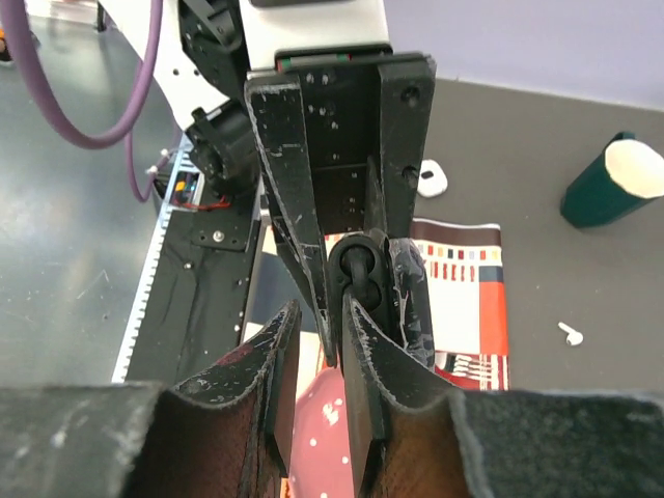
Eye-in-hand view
Input: Quick one: depth of the spot at (609, 175)?
Output: About 485 mm
Input: how far between the spot at (73, 97) and the spot at (14, 143)
Output: About 104 mm
Input: Can you tell me whether the spot at (528, 110) or the spot at (368, 434) is closer to the camera?
Output: The spot at (368, 434)
Input: Need depth of the spot at (523, 95) from the camera.
Output: About 675 mm
